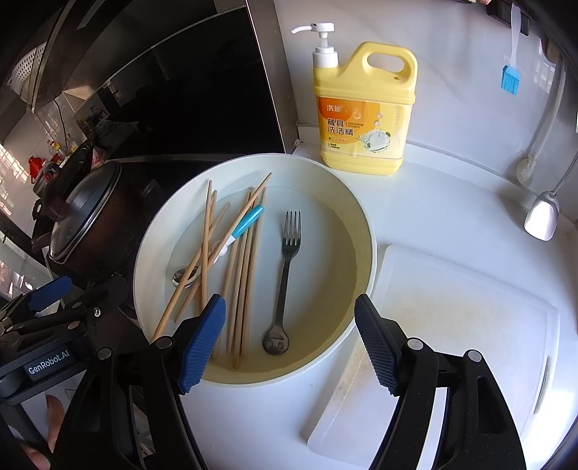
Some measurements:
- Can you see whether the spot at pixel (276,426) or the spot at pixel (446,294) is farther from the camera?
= spot at pixel (446,294)
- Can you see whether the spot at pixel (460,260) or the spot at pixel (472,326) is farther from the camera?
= spot at pixel (460,260)
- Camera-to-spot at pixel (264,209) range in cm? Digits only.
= 28.5
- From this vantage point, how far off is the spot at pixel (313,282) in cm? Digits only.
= 25.1
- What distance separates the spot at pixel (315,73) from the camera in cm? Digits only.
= 22.1
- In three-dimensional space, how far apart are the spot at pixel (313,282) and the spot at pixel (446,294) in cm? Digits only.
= 17.0
